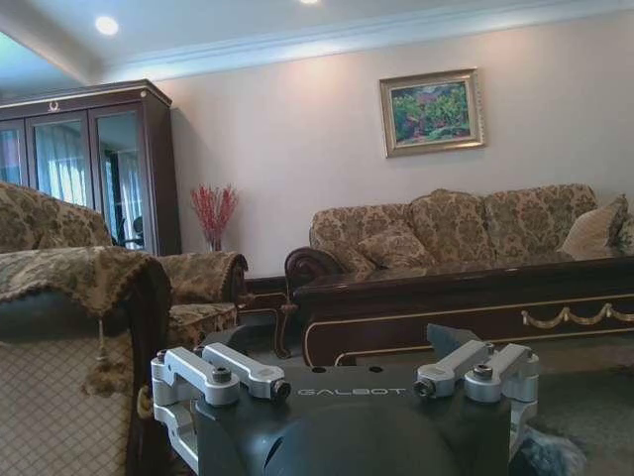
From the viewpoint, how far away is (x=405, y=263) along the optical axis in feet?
8.075

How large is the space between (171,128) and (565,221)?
10.435 ft

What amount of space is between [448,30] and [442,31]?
0.048 m

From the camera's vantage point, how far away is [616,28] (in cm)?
309.0

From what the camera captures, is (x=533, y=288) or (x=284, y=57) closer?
(x=533, y=288)

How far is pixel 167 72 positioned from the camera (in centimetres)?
340.1

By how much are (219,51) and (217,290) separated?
254.2 cm

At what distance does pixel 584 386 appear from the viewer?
58.82 inches

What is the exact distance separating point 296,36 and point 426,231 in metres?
1.979

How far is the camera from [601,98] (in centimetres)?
307.8

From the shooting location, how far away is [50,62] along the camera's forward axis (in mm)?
2979

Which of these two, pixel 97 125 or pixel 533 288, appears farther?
pixel 97 125

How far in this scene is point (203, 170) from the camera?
3336mm

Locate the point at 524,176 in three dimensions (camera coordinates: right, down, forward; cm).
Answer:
(163.0, -54.7, 310.6)

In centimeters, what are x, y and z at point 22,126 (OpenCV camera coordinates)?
(-234.1, -92.9, 304.0)

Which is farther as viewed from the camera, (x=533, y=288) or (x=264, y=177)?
(x=264, y=177)

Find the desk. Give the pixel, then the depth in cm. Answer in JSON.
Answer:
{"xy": [465, 297], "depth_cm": 108.5}

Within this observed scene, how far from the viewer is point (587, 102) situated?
308.6 cm
